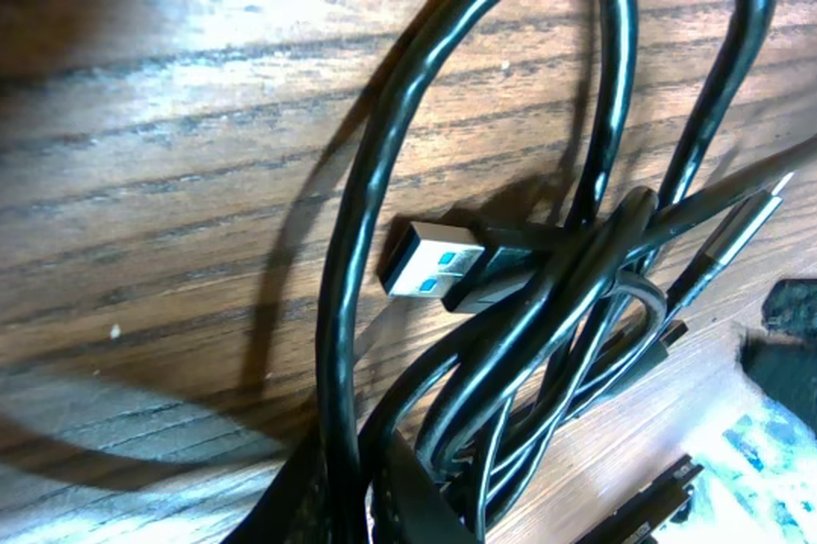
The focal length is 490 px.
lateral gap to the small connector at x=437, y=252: Right: 1.3 centimeters
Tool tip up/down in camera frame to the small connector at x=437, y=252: Up
